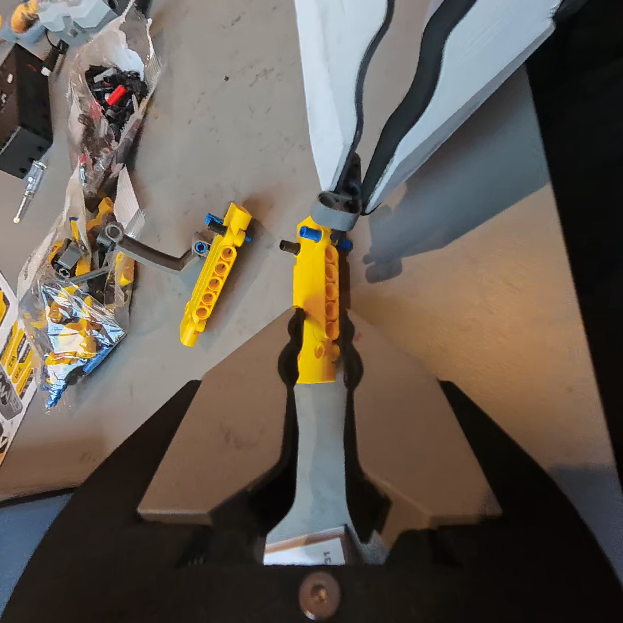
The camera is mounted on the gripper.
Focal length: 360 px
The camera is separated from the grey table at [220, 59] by 239 mm.
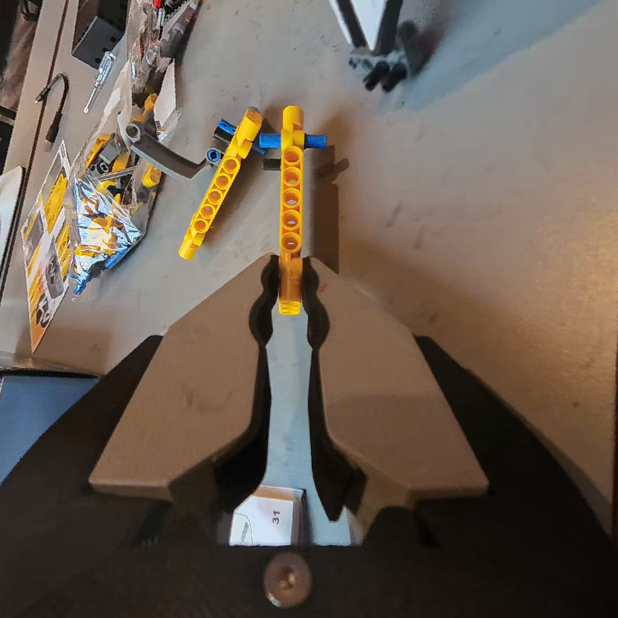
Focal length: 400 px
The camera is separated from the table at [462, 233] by 121 mm.
